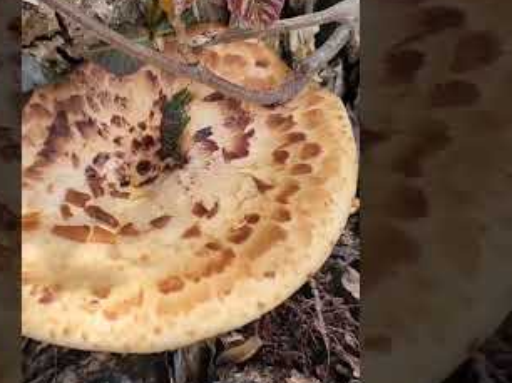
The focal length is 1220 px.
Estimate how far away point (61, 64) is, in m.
0.879
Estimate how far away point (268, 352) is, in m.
0.854
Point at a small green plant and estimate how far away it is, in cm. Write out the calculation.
Pixel: (174, 124)
Edges: (168, 158), (183, 89)
Apparent span = √((183 − 168)² + (158 − 89)²) = 71 px
Actual span ≈ 5.2 cm
Depth = focal length × actual span ÷ apparent span = 1220 × 5.2 ÷ 71 = 89.4 cm
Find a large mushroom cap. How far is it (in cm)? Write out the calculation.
Pixel: (173, 213)
Edges: (22, 263), (350, 132)
Apparent span = √((350 − 22)² + (263 − 132)²) = 353 px
Actual span ≈ 25.7 cm
Depth = focal length × actual span ÷ apparent span = 1220 × 25.7 ÷ 353 = 88.8 cm
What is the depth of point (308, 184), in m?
0.883
